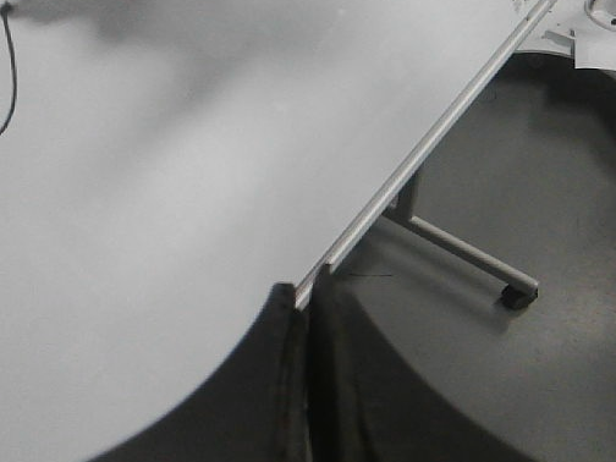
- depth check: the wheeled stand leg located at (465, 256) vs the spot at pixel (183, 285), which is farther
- The wheeled stand leg located at (465, 256)
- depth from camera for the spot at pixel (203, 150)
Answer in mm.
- About 390 mm
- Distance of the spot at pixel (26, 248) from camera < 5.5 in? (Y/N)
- N
